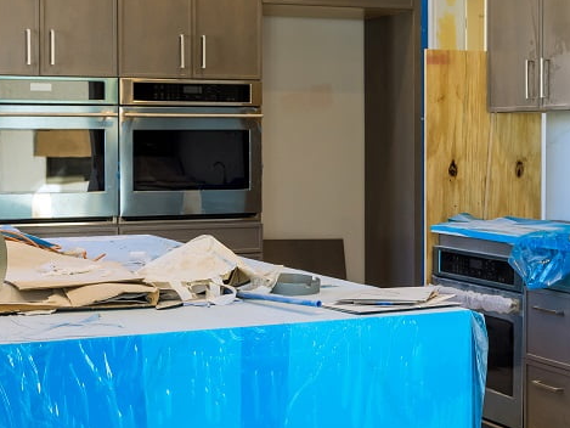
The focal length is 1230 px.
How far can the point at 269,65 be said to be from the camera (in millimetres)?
6314

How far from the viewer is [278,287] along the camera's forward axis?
2765 mm

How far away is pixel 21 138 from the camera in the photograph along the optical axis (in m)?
5.29

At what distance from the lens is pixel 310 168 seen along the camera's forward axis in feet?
21.1

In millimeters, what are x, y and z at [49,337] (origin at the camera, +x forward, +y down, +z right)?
(2249, 220, -420)

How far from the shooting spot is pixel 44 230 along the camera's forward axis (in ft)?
17.4

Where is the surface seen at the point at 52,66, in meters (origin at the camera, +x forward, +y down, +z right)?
(5.34, -0.64, -0.99)

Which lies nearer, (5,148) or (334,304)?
(334,304)

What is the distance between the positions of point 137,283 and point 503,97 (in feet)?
8.87

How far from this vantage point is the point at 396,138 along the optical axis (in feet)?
20.0

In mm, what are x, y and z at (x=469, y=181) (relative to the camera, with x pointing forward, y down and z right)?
(5199, -137, 786)

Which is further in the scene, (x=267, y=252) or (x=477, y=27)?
(x=477, y=27)

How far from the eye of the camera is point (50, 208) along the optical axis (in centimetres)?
536

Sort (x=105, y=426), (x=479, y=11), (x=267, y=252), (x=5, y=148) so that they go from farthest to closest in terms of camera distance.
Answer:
(x=479, y=11)
(x=267, y=252)
(x=5, y=148)
(x=105, y=426)

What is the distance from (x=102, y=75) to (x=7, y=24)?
1.47 ft

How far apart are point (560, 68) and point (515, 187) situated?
77 centimetres

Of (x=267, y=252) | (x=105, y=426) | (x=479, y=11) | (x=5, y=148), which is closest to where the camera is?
(x=105, y=426)

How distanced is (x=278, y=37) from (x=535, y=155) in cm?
166

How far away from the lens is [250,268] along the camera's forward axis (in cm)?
305

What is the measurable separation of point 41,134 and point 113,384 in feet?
10.6

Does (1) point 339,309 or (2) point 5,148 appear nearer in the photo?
(1) point 339,309

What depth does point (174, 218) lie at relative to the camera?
5577 millimetres

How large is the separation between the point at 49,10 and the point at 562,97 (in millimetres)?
2230
